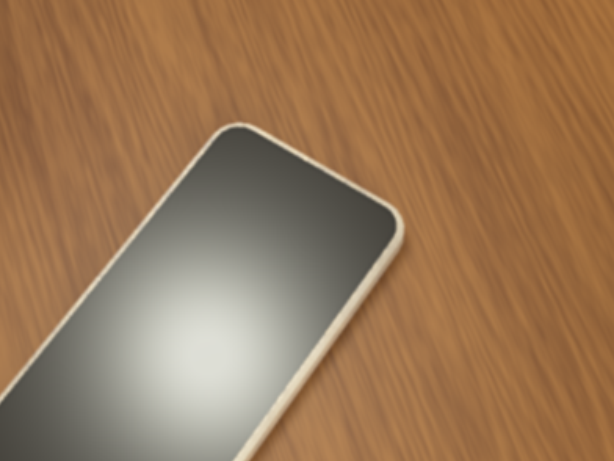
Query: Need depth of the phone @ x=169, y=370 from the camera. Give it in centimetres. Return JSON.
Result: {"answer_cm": 43.1}
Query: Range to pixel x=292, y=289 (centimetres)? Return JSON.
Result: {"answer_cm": 44.0}
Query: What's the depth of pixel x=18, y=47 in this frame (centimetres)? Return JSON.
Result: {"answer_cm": 49.7}
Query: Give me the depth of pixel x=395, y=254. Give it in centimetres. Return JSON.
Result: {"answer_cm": 44.9}
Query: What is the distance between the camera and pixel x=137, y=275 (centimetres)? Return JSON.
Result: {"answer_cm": 44.6}
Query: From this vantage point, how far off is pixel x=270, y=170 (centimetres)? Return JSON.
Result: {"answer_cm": 45.9}
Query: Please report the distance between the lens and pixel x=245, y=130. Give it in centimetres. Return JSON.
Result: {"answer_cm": 46.6}
